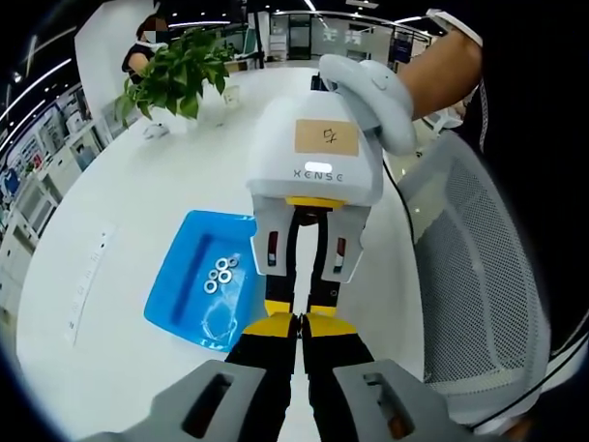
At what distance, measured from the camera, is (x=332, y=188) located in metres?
0.08

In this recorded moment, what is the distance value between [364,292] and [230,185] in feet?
0.99

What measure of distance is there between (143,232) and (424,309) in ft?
1.70

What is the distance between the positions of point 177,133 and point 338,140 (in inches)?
27.42

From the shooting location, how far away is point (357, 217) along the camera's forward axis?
139 mm

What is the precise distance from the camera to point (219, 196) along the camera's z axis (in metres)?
0.36

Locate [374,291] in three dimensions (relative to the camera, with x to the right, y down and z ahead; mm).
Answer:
(106, 93, 244)

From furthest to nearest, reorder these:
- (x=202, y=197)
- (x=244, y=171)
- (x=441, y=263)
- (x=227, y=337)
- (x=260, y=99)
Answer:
(x=260, y=99) > (x=244, y=171) > (x=202, y=197) > (x=441, y=263) > (x=227, y=337)

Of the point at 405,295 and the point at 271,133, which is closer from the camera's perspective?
the point at 271,133

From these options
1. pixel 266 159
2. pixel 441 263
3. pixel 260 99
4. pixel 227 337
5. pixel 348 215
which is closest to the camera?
pixel 266 159

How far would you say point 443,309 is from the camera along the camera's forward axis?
0.23 metres

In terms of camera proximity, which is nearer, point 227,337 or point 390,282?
point 227,337

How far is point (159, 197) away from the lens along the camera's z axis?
37.0 centimetres

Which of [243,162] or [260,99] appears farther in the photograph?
[260,99]

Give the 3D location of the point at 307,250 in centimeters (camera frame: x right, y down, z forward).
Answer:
(1.8, 4.1, 28.9)

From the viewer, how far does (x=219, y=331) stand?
212mm

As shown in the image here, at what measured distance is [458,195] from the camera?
0.850 feet

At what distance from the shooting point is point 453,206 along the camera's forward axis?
27.3 cm

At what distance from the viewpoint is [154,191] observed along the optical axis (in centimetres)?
38.5

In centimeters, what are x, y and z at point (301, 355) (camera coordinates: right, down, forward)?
(0.7, 15.4, 19.8)

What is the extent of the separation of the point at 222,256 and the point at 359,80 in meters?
0.27

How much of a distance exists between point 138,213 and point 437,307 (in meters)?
0.58

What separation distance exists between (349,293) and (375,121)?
220mm
